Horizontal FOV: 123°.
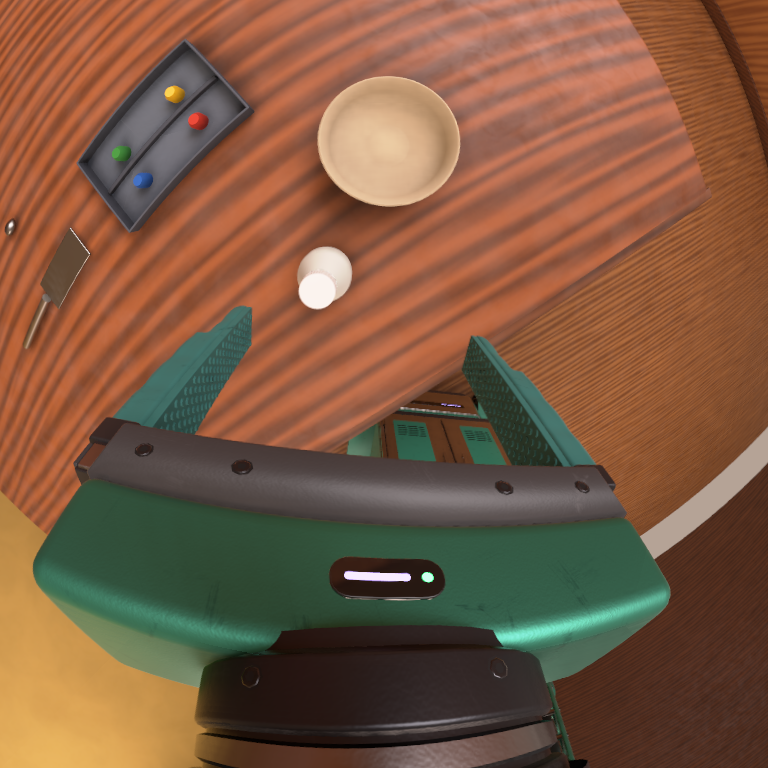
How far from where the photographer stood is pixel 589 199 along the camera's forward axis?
33.8 cm

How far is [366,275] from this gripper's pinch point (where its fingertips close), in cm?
19.3

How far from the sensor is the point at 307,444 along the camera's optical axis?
0.48 metres

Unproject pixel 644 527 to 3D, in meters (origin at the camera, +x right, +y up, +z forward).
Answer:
(2.019, -1.112, 2.100)

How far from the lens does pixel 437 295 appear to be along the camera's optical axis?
392 millimetres

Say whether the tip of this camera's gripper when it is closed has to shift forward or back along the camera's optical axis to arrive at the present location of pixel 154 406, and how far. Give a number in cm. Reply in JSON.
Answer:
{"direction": "back", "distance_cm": 11.0}

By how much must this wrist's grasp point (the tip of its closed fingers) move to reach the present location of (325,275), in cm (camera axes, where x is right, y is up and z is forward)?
(-3.5, 6.4, 8.0)

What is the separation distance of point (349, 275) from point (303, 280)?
0.227 ft

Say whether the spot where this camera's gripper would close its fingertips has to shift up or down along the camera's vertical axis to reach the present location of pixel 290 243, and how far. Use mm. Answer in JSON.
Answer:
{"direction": "up", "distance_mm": 123}

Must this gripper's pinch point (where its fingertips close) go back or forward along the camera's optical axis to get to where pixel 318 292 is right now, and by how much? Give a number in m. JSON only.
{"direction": "forward", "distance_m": 0.086}

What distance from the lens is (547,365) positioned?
1343 mm

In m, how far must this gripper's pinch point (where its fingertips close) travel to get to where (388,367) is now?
0.23

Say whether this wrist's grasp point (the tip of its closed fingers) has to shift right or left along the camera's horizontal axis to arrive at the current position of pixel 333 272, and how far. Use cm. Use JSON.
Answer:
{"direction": "left", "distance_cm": 3.2}

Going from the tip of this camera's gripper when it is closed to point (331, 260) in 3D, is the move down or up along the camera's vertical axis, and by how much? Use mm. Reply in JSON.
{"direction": "up", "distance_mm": 90}

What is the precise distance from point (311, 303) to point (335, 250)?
3.20 inches

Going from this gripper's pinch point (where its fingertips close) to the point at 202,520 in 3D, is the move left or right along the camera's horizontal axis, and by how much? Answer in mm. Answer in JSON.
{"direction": "left", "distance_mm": 19}

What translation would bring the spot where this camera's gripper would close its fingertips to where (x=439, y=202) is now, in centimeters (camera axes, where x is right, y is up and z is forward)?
(7.2, 16.5, 13.4)

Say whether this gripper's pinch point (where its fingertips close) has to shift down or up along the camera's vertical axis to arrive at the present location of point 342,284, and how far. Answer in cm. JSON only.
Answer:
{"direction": "up", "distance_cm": 6.8}

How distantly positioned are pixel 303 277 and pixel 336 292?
3.4cm

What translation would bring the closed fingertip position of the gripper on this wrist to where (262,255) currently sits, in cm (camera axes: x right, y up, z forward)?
(-11.8, 11.3, 15.0)
